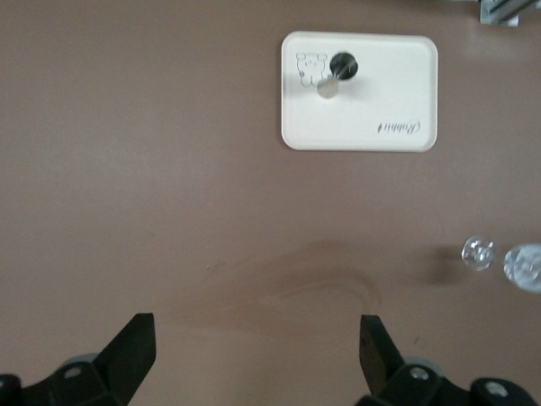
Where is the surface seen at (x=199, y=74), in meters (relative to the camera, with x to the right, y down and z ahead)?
(-0.133, -0.241, 0.655)

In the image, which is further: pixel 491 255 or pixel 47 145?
pixel 491 255

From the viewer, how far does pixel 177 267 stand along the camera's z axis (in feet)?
2.184

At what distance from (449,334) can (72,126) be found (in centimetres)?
84.1

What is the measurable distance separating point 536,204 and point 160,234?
0.764m

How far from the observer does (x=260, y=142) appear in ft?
2.186

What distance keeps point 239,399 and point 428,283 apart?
1.446 feet

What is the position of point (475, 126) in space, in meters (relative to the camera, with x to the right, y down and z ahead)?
(0.415, -0.155, 0.690)

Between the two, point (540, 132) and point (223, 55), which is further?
point (540, 132)

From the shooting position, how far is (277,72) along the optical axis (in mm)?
664

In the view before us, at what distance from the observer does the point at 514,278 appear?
0.582 meters

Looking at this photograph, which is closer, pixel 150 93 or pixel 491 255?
pixel 150 93

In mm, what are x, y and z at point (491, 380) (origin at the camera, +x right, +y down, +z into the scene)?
(63, 51, 97)

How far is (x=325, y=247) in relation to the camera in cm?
68.1

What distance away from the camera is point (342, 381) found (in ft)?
2.270

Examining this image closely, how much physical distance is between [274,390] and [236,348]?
114 millimetres

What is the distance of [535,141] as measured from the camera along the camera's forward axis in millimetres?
699

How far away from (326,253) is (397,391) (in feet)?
1.941

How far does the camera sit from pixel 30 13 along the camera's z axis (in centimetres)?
63.4

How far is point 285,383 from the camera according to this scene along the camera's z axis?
686 mm

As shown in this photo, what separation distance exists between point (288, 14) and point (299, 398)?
2.456 ft
